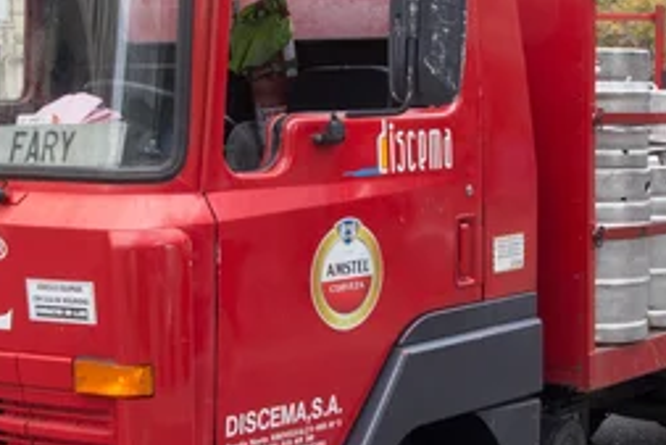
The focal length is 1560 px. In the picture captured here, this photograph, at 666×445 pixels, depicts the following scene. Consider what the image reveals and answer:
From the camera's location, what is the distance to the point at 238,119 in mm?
4111

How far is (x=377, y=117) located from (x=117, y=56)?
763 mm

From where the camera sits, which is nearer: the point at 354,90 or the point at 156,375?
the point at 156,375

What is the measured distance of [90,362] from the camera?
12.2ft

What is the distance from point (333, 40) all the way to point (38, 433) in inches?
57.6

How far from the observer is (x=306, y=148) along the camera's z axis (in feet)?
13.3

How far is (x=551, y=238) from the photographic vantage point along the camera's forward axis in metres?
4.97

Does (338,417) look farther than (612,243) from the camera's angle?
No

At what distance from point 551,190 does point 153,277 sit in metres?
1.75

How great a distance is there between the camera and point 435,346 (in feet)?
14.4

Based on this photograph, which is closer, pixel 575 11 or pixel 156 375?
pixel 156 375

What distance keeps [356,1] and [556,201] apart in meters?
0.97

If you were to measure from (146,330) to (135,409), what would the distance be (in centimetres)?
19

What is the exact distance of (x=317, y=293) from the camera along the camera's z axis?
4.07 m

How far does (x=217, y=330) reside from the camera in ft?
12.5

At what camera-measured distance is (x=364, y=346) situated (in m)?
4.21

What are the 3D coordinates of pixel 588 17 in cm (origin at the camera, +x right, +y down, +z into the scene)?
(80, -64, 489)

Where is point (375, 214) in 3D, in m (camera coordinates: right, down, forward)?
(0.11, -0.02, 4.22)

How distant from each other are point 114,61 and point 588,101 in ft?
5.47

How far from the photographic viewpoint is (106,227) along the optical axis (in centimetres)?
368

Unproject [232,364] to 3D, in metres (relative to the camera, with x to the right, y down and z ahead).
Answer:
(-0.25, 0.35, 3.85)
